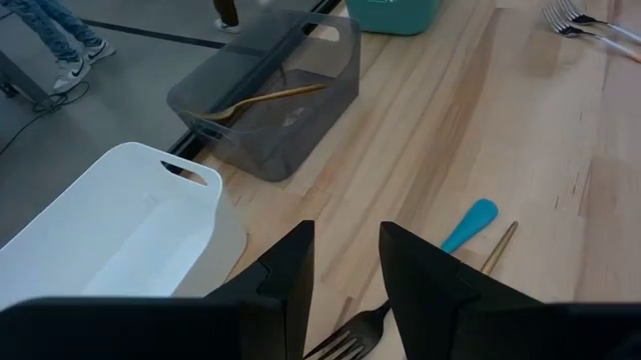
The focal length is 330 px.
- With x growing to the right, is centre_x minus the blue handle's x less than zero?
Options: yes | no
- yes
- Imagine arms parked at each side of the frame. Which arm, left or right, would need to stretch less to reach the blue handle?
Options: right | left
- right
